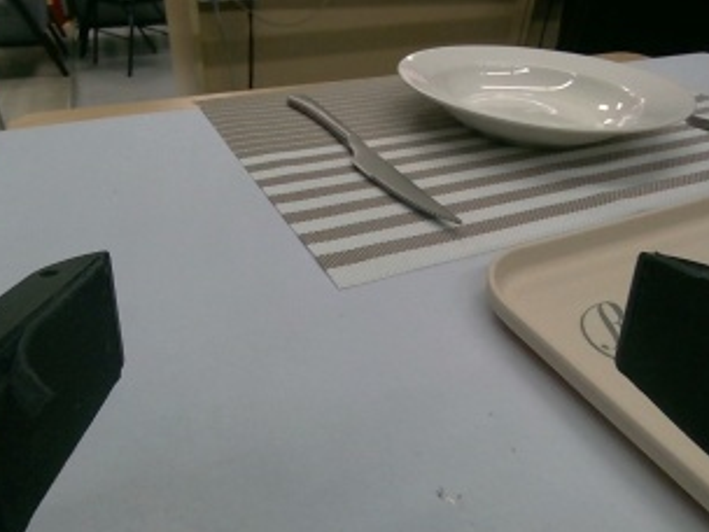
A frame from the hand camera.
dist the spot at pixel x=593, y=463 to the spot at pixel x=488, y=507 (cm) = 4.0
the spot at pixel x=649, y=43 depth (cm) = 134.4
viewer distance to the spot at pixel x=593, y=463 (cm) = 16.7
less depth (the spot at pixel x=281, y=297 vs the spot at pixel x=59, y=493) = spot at pixel x=59, y=493
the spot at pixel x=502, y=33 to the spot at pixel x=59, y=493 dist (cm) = 207.9
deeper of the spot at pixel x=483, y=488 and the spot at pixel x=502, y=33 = spot at pixel x=502, y=33
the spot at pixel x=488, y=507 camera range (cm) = 15.1
